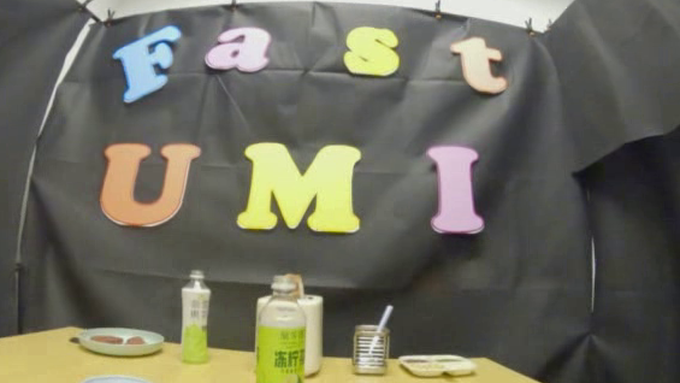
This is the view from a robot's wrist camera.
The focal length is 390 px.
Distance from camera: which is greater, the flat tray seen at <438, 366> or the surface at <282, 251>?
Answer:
the surface at <282, 251>
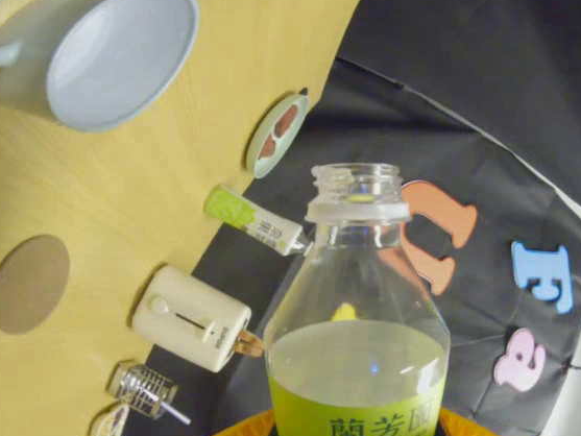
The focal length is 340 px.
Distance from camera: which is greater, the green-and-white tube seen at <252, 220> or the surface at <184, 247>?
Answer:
the surface at <184, 247>
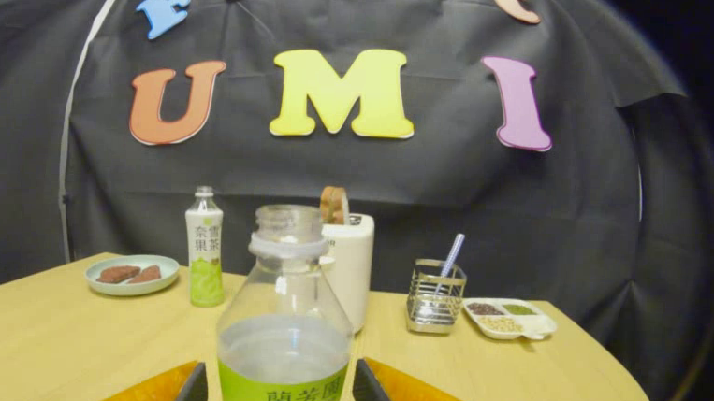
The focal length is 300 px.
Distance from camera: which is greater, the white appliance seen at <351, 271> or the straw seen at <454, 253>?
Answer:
the straw
